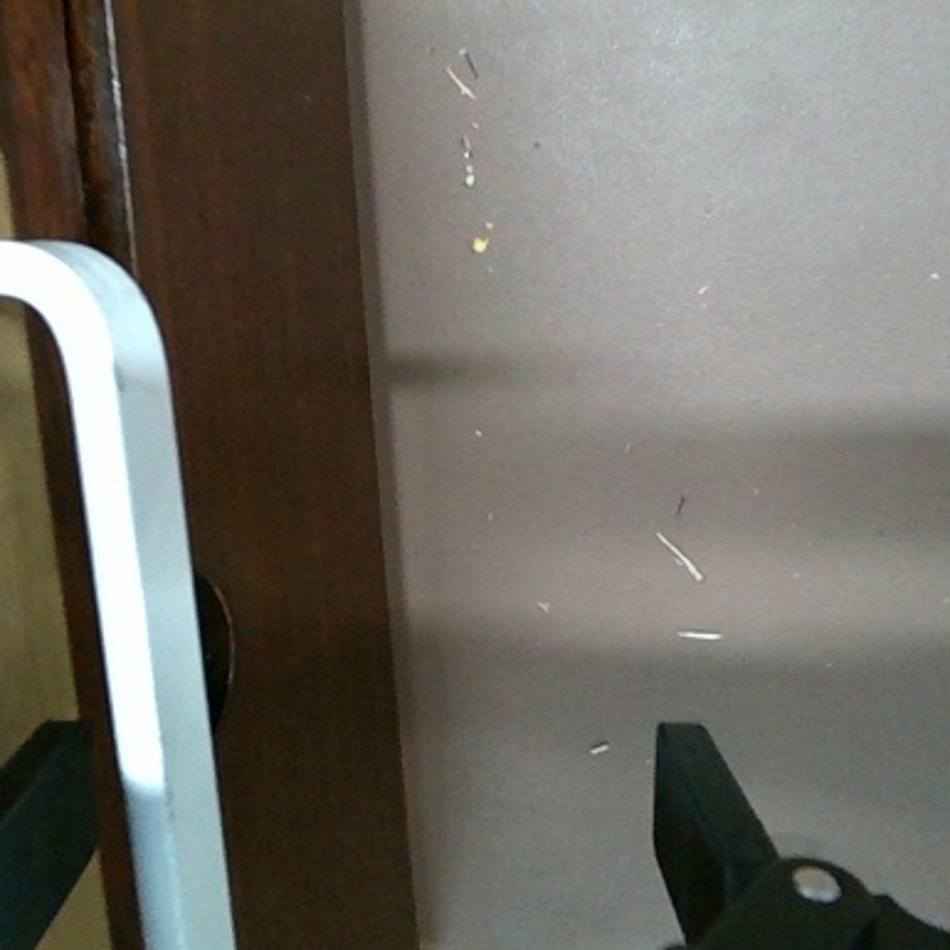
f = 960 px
Question: Where does the handle lie vertically with respect to the gripper's line of approach, according to the wrist camera?
Answer: 7.5 cm up

Question: Should the TCP slide left or right to align with the handle?
Answer: left

